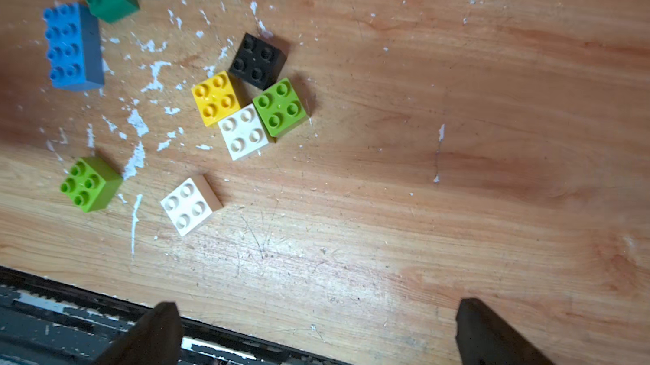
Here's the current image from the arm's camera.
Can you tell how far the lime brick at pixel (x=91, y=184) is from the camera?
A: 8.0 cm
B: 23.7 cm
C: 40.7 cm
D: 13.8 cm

B

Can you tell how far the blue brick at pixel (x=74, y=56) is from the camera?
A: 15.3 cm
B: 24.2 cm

B

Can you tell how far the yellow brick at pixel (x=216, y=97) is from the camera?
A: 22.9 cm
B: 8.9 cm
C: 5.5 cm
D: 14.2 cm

A

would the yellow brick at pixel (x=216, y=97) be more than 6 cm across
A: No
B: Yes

A

